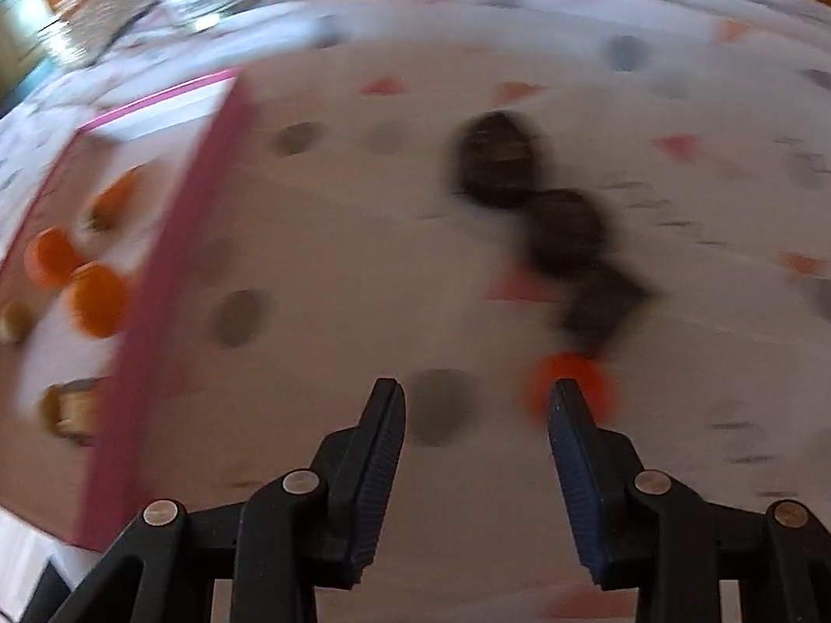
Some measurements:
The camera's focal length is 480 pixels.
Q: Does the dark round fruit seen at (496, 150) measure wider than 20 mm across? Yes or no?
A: Yes.
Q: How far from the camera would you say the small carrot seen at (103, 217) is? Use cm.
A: Around 24.0 cm.
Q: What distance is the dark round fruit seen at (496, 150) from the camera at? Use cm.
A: Around 21.7 cm.
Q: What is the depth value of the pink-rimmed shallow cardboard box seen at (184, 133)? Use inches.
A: Around 11.6 in.
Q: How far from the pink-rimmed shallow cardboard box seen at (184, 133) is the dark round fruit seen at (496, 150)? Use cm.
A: Around 23.9 cm.
